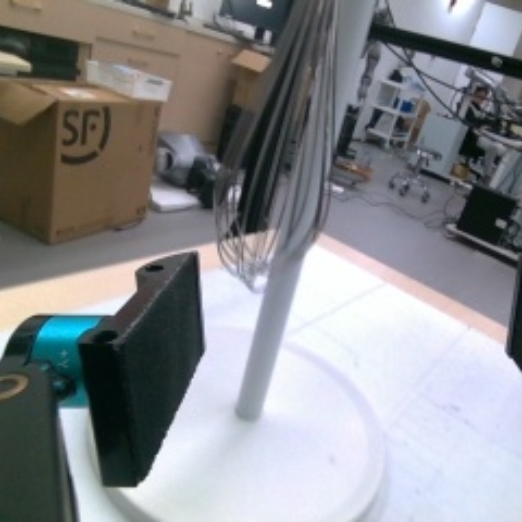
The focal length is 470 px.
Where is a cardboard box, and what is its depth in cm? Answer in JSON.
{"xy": [75, 131], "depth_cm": 161.1}
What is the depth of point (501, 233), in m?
3.170
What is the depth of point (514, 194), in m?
3.357
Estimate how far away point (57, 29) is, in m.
2.258
